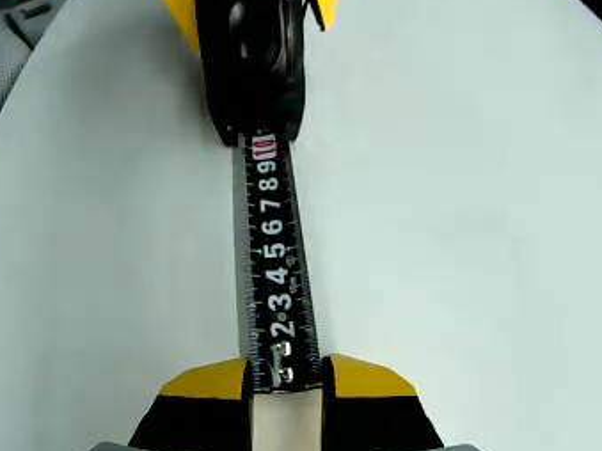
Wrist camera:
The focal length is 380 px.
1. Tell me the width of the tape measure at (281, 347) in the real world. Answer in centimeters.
Roughly 2.3 centimeters.
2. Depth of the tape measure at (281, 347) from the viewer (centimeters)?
It's about 11.4 centimeters away.
